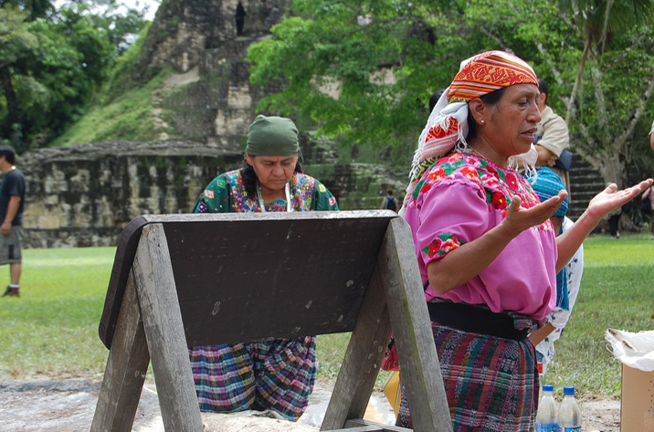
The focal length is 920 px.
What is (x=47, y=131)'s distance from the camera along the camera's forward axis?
42.9 m

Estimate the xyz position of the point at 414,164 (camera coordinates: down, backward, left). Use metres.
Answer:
(-0.15, -2.63, -0.25)

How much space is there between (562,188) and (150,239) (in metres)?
1.92

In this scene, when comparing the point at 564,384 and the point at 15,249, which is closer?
the point at 564,384

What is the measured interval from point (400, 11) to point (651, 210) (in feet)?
22.0

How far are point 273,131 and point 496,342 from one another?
1.65 meters

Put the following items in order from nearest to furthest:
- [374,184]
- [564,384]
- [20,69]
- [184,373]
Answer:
1. [184,373]
2. [564,384]
3. [374,184]
4. [20,69]

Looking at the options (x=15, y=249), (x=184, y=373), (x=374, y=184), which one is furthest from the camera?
(x=374, y=184)

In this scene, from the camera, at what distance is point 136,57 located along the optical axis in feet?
140

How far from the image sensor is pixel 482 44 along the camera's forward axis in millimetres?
19340

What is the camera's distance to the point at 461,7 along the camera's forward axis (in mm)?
18660

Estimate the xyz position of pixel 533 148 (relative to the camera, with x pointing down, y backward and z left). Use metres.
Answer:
(-0.21, -2.81, -0.64)

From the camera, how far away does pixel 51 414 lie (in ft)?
15.9

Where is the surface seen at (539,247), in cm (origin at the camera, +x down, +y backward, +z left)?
(8, -241, -56)

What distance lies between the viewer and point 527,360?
2.46 meters

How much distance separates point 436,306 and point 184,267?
2.54 feet

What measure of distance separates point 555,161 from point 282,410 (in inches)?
92.5

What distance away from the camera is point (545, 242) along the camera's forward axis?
2499 mm

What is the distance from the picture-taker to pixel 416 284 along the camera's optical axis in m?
2.20

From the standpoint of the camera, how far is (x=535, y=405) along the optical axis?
2.51 m

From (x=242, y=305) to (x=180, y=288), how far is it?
0.19 metres

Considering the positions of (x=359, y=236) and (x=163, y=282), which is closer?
(x=163, y=282)

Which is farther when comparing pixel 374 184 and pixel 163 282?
pixel 374 184
